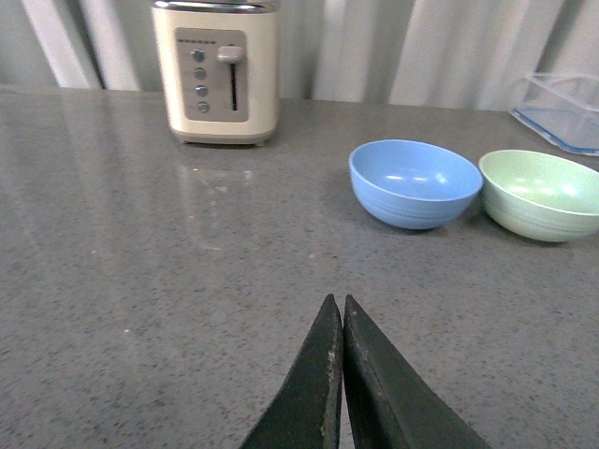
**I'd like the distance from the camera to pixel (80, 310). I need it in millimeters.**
roughly 279 mm

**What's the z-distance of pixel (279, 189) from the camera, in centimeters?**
roughly 44.0 cm

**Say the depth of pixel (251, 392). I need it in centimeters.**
roughly 23.1 cm

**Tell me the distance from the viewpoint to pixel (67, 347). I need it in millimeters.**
roughly 251 mm

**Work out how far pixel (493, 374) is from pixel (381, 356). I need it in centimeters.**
roughly 22.0 cm

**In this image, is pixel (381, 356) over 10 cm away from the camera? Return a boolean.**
false

